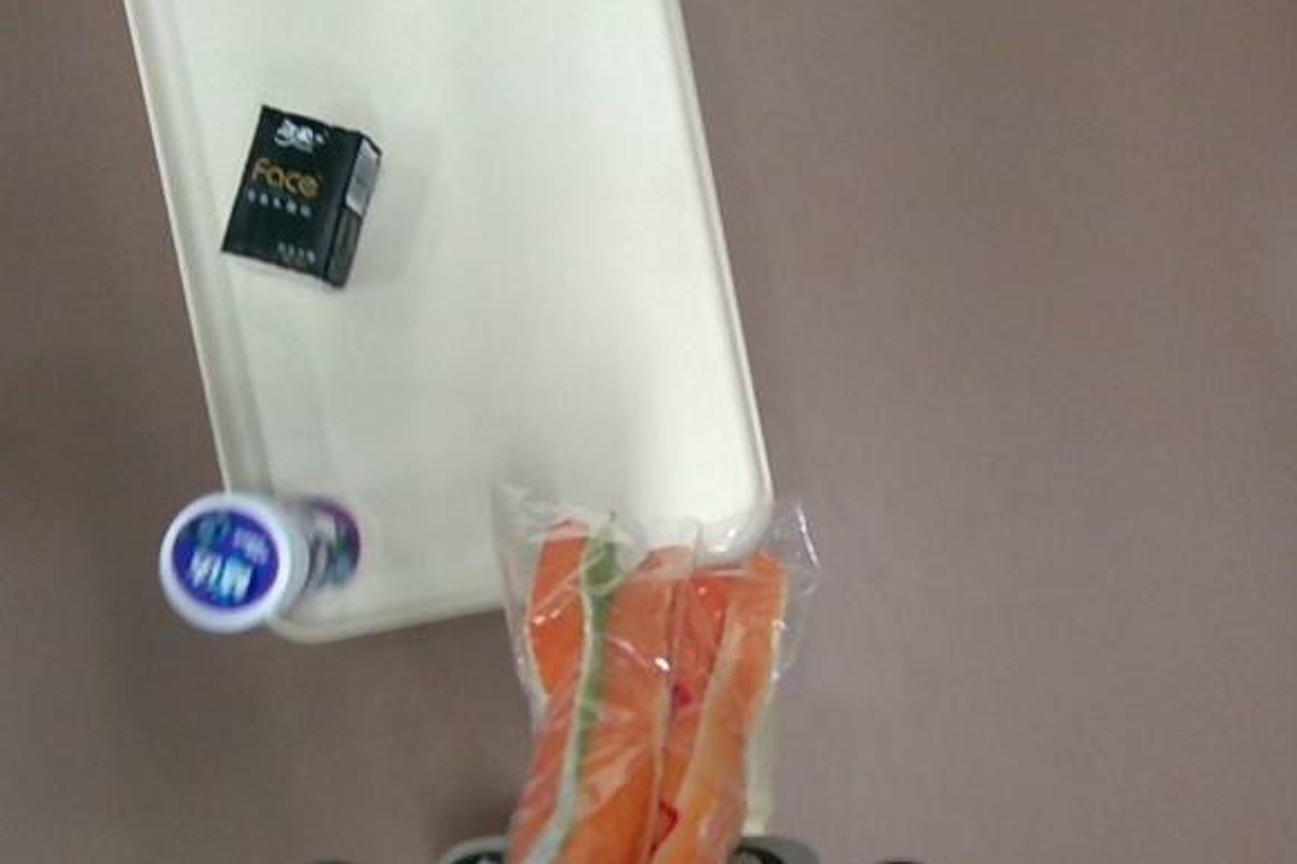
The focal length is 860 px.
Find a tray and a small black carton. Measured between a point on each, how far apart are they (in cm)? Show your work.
Tray: at (530, 329), depth ≈ 43.2 cm
Small black carton: at (298, 217), depth ≈ 39.9 cm
Gap in the image plane ≈ 11.2 cm
Depth gap = 43.2 - 39.9 = 3.3 cm
Total distance = sqrt(gap in the image plane^2 + depth gap^2) = sqrt(11.2^2 + 3.3^2) = 11.7 cm
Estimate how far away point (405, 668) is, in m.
0.436
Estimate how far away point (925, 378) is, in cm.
43.8
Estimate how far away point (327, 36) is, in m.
0.428
